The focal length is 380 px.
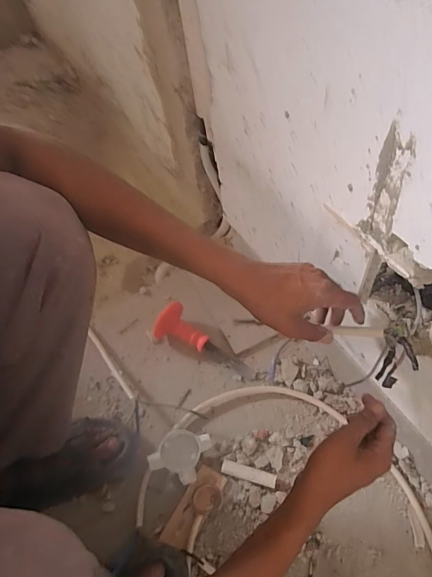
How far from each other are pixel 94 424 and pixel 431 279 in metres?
0.54

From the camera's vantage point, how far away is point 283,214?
558mm

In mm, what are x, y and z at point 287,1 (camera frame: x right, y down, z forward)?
(67, -250, 373)

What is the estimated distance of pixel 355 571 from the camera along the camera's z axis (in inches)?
18.58

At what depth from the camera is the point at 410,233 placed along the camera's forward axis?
1.127 ft

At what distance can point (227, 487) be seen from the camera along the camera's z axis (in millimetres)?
565

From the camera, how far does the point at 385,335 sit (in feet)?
1.34

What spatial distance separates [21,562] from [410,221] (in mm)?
364

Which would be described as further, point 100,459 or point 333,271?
point 100,459

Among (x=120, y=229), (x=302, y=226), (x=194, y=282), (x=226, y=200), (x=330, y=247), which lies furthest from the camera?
(x=194, y=282)

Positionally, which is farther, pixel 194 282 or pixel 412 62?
pixel 194 282

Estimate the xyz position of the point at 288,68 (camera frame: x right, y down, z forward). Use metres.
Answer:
(0.075, -0.215, 0.408)

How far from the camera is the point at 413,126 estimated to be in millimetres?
298

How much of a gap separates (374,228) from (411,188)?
0.217 feet

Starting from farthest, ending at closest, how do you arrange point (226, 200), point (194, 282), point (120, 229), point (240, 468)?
point (194, 282) > point (226, 200) > point (240, 468) > point (120, 229)

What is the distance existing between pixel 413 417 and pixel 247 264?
12.82 inches

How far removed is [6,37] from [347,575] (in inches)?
71.88

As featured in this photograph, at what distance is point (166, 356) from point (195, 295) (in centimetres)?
15.0

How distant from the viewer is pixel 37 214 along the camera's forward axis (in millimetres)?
333

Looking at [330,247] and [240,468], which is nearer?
[330,247]

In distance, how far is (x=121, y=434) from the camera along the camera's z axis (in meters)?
0.62

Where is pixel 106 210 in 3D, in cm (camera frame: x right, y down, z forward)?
(-10.4, -7.2, 40.1)

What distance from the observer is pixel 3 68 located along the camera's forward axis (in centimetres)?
142.3
